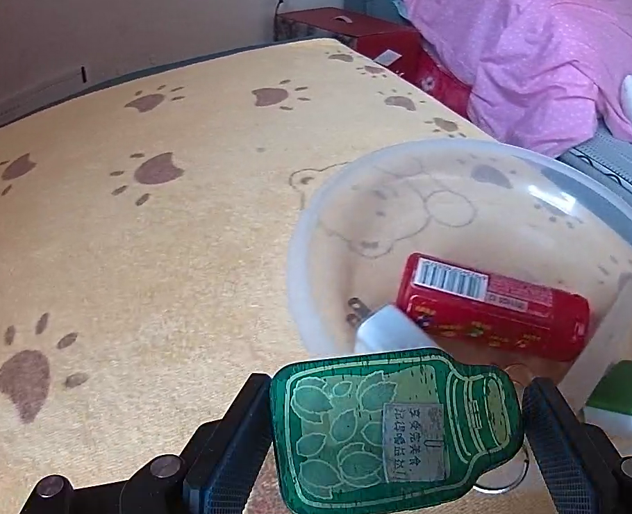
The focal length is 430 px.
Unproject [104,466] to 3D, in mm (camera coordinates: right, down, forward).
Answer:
(-98, 89, 156)

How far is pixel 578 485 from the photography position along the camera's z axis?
0.207 ft

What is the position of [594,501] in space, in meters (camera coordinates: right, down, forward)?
(0.048, 0.045, 0.056)

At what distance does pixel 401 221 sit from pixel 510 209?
80 mm

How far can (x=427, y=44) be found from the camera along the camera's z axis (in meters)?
1.327

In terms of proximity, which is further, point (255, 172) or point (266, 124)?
point (266, 124)

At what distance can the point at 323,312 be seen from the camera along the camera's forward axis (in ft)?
0.595

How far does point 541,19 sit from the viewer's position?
91.0cm

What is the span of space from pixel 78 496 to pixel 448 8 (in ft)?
4.919

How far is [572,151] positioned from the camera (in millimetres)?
991

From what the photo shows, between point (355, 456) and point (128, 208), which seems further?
point (128, 208)

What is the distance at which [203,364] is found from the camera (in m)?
0.193

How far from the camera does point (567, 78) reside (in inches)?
35.54

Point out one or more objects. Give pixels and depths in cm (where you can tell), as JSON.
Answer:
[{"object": "clear plastic bowl", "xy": [328, 214]}, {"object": "white plug adapter", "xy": [387, 333], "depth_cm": 16.8}, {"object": "red can", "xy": [496, 308], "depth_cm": 17.2}, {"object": "green-and-white block", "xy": [628, 394], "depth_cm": 14.1}, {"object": "green bottle-shaped key tag", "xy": [391, 432], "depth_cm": 9.4}, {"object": "yellow paw-print cloth", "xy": [121, 248], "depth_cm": 24.8}]

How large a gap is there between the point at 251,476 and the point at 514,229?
23.1cm

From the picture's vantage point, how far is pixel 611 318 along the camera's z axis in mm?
168

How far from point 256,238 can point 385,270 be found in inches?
3.06

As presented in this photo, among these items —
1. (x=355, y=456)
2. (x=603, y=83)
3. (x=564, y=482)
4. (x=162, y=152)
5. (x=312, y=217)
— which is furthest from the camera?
(x=603, y=83)
